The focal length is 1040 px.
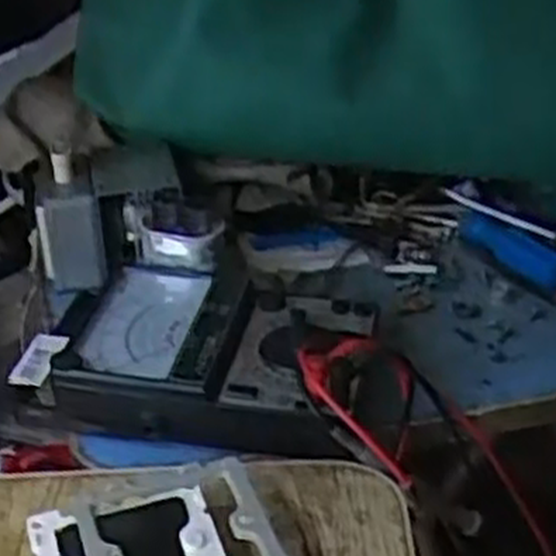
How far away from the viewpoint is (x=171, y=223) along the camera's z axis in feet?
2.061

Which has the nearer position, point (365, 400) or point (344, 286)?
point (365, 400)

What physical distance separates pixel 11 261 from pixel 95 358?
1.278 ft

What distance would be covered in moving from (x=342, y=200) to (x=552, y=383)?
22.3 centimetres

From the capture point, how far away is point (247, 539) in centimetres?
46.2

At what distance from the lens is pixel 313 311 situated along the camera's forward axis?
605 millimetres

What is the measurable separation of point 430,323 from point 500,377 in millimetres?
67

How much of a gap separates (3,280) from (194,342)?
0.386m

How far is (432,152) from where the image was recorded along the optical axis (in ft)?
2.815

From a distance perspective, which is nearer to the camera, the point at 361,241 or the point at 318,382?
the point at 318,382

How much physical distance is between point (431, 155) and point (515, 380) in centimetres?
29.5

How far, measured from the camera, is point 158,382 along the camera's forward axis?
544 millimetres

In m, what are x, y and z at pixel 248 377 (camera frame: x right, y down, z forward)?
(-0.016, 0.054, 0.552)

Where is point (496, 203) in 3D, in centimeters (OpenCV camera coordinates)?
(15.7, -5.3, 76.7)

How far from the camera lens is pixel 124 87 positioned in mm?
755

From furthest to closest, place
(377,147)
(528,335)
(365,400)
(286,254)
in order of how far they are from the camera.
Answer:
(377,147)
(286,254)
(528,335)
(365,400)

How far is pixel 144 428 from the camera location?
55.4 centimetres

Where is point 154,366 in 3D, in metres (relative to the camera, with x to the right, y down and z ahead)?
(-0.067, 0.048, 0.554)

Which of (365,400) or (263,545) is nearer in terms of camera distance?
(263,545)

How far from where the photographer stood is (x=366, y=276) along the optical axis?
71.1 cm

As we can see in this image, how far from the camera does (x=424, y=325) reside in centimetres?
66.1

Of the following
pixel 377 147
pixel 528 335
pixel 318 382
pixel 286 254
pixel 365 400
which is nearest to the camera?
pixel 318 382

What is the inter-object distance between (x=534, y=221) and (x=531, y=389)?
15.8cm
